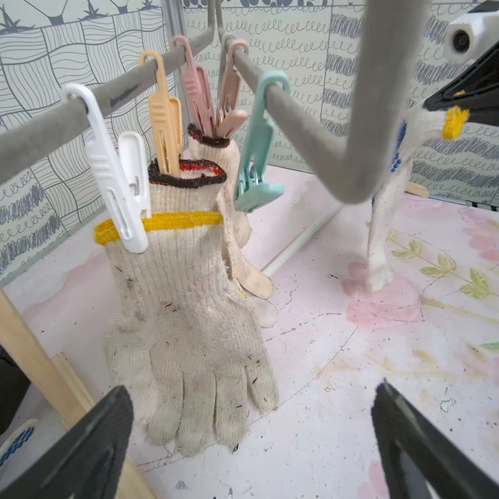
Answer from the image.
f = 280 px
Q1. Please tell me the depth of the white peg located at (113,173) as seen from the camera. Give it in m. A rough figure will do. Leave out the unit.
A1. 0.13

Q2. What side-to-side motion aligns the claw with the white peg located at (113,173) (m)? A rough figure will do. Leave out the unit. Positive means left.
A2. 0.06

Q3. Would the jaws have to travel up or down in the wrist-cam image to be aimed directly at the white peg located at (113,173)?
A3. up

